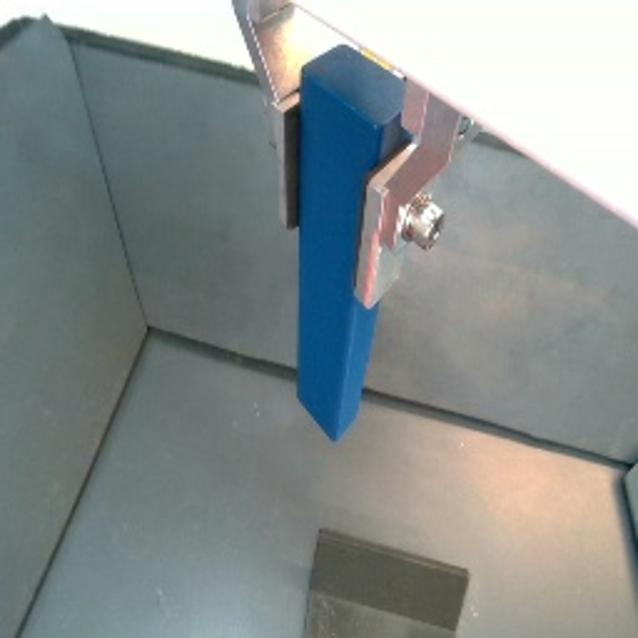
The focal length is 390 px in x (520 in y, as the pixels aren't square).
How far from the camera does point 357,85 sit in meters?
0.125

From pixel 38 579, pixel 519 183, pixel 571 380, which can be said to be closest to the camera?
pixel 38 579

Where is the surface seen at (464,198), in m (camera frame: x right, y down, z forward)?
(0.145, -0.088, 0.368)

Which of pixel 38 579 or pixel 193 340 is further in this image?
pixel 193 340

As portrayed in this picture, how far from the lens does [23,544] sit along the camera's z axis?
294mm

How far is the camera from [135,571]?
315 mm

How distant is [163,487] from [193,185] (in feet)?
0.716

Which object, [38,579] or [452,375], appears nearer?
[38,579]

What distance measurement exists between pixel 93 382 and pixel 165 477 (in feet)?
0.306

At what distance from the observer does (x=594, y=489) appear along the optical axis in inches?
15.12

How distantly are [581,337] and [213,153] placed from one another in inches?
15.18

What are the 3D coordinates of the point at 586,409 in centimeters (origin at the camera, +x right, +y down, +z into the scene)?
(27.6, 6.6, 38.6)

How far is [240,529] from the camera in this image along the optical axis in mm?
337

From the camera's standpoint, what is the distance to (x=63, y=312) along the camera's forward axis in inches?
13.47

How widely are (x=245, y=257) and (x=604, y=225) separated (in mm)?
339

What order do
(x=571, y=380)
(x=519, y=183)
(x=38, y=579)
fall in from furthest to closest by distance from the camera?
(x=571, y=380), (x=519, y=183), (x=38, y=579)

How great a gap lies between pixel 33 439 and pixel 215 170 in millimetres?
236

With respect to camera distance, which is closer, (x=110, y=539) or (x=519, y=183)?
(x=110, y=539)

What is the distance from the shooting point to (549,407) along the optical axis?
390 mm

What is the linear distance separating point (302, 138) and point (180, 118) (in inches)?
11.72

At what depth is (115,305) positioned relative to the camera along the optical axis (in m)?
0.386

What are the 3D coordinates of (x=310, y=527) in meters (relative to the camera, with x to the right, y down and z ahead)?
(-0.001, 0.136, 0.344)

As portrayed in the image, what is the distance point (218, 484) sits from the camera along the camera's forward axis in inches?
13.89
